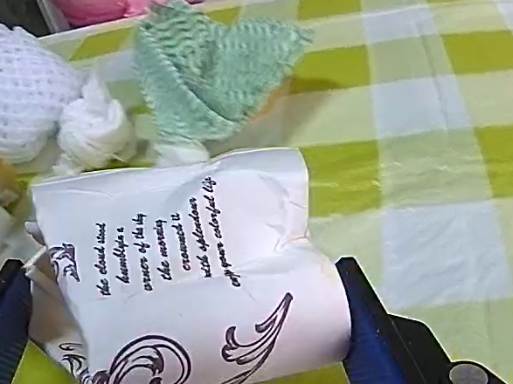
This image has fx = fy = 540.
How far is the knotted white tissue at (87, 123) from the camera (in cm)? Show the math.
Real size ≈ 5.0 cm
Edges: (58, 120), (135, 129)
Size in pixels = sqrt((135 - 58)^2 + (129 - 120)^2) = 78 px
Depth = focal length * real size / size in pixels = 540 * 5.0 / 78 = 34.6 cm
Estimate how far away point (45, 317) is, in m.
0.112
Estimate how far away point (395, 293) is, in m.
0.207
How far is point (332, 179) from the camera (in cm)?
27.6
